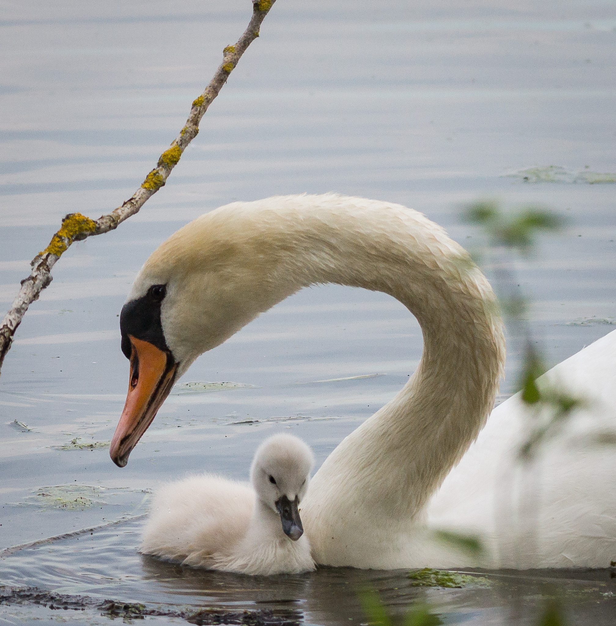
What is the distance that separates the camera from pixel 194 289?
8477mm

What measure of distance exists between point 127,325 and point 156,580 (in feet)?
3.38

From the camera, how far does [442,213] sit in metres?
18.4

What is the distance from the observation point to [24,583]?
8820mm

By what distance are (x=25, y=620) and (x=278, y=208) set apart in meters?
1.66

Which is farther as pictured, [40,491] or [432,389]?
[40,491]

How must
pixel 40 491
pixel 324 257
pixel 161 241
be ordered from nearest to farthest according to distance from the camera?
pixel 324 257
pixel 40 491
pixel 161 241

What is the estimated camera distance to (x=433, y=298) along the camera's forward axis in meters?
8.58

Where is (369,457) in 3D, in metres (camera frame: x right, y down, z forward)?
(0.24, 0.57, 9.45)

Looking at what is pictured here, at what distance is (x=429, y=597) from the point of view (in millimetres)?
8500

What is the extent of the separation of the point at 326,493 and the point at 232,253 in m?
1.50

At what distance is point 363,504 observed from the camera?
9242mm

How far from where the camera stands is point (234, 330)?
8.79 meters

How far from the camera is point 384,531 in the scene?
923 centimetres

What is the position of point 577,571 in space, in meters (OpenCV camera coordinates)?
(0.99, 0.95, 8.88)

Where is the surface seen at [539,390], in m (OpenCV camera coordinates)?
(0.33, 0.11, 3.46)

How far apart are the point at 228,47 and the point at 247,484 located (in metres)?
3.71

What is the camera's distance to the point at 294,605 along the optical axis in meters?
8.48

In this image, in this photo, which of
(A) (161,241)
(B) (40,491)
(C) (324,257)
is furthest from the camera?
(A) (161,241)

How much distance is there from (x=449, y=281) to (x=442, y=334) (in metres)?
0.35

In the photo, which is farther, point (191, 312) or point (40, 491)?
point (40, 491)

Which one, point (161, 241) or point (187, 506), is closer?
point (187, 506)

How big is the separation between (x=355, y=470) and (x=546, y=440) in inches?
228
